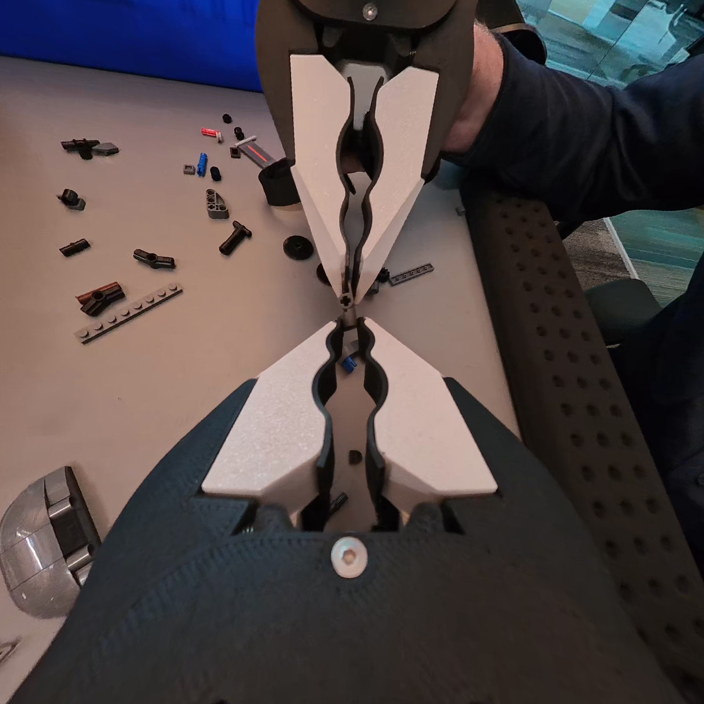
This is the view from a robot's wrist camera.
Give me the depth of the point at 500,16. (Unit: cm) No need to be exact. 31 cm.
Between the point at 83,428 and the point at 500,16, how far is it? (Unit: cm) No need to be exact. 52 cm.
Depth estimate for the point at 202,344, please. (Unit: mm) 195 mm.
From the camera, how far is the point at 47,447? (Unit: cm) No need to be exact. 15 cm.
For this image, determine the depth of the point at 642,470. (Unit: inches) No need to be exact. 8 in.
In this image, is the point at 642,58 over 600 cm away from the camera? No.
